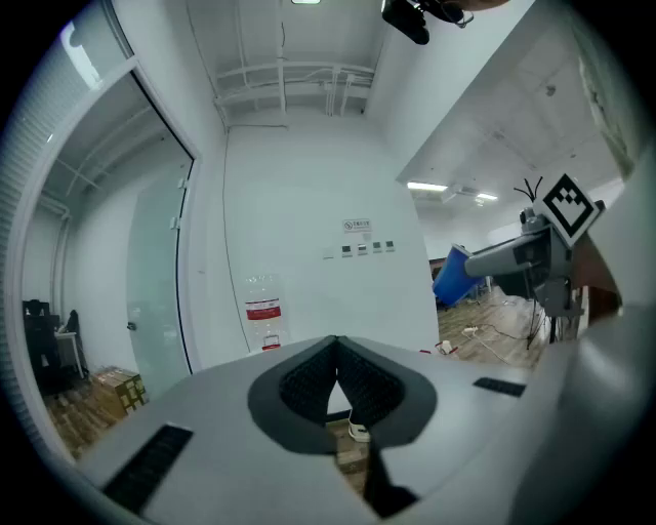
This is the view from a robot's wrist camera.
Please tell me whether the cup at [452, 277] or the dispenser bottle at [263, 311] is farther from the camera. dispenser bottle
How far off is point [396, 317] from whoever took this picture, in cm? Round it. 123
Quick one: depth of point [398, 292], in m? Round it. 1.26
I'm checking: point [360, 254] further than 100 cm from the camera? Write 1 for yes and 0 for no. 1
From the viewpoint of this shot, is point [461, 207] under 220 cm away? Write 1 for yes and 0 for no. 0
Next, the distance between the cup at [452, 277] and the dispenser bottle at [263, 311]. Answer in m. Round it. 0.84
